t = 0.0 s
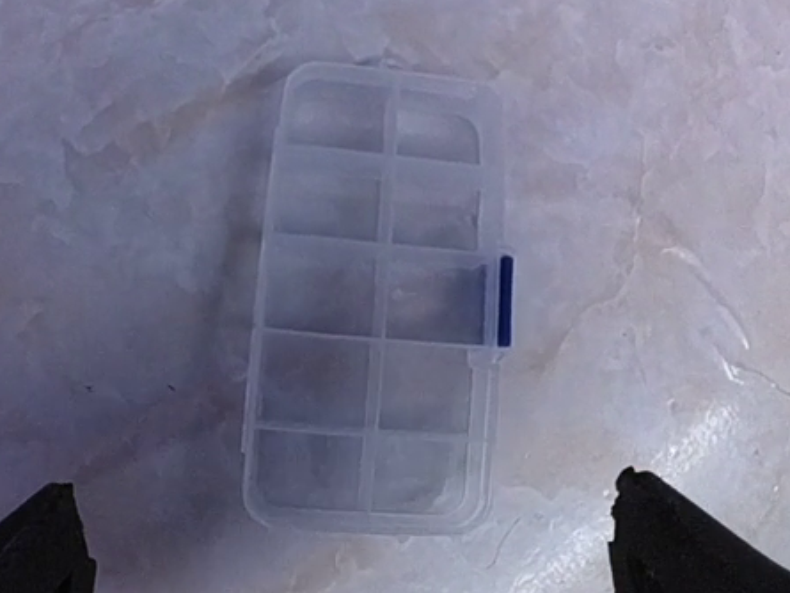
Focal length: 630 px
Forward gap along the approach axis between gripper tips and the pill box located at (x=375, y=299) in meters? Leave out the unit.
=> 0.090
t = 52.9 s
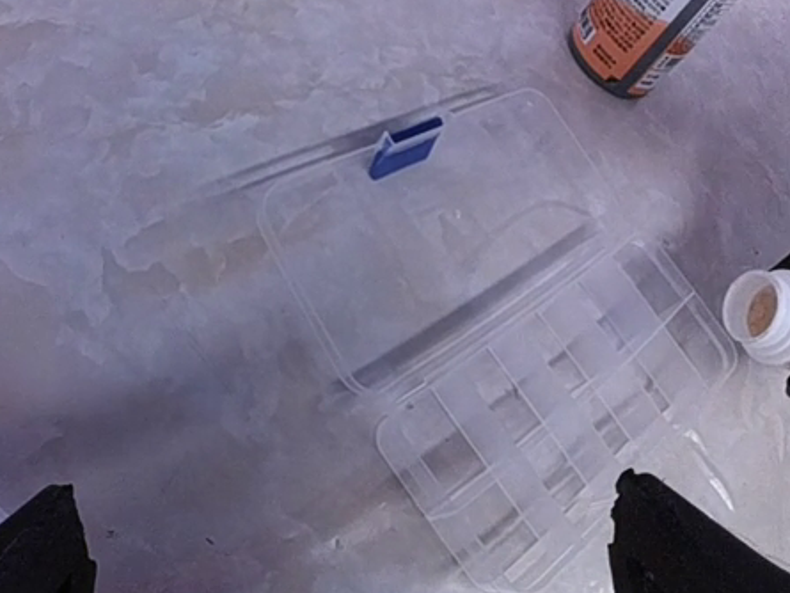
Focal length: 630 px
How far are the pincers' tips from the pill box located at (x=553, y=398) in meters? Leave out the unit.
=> 0.118
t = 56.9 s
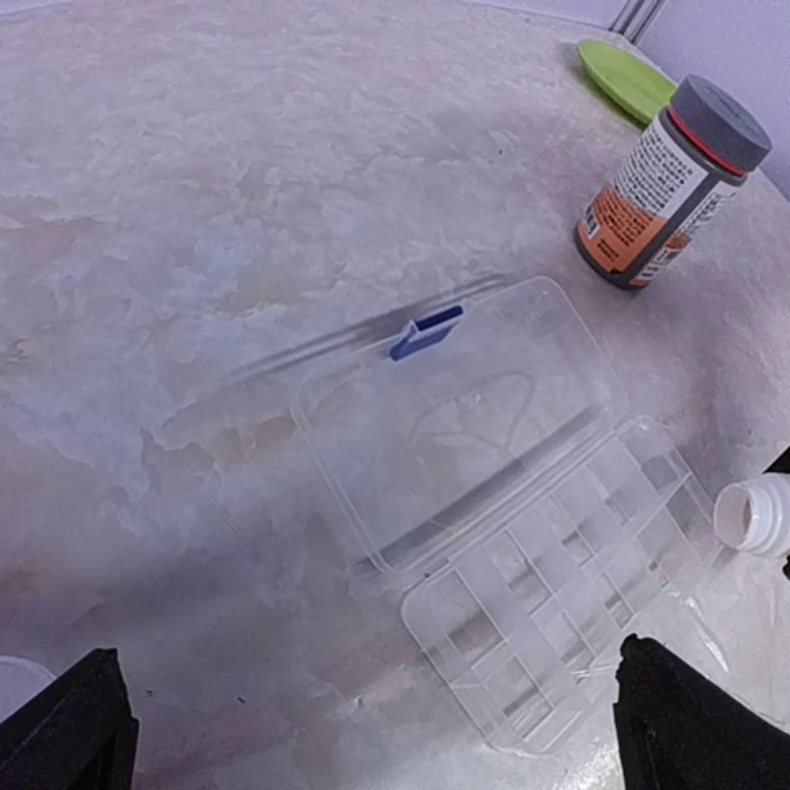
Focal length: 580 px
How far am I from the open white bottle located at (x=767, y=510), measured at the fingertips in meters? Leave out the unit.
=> 0.164
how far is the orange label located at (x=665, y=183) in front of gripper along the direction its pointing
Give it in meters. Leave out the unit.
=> 0.183
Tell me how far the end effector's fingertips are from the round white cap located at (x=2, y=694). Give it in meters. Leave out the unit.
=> 0.106
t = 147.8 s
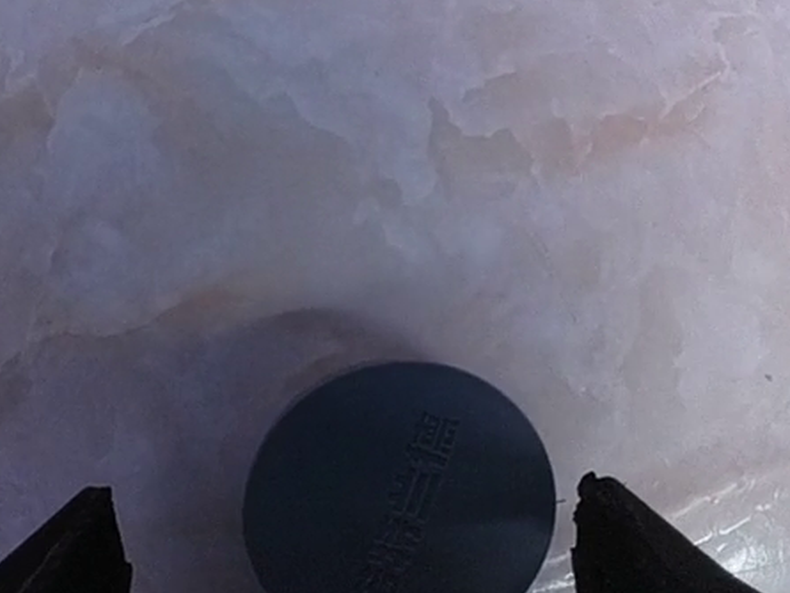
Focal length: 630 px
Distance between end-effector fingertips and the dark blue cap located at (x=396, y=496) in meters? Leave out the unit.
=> 0.010
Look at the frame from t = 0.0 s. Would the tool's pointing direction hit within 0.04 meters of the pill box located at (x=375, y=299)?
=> Yes
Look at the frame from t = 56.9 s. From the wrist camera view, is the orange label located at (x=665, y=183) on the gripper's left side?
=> No
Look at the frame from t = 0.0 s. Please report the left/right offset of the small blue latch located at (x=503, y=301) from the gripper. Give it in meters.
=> 0.044 to the right
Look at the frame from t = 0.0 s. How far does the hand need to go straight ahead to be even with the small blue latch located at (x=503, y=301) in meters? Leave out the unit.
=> 0.079
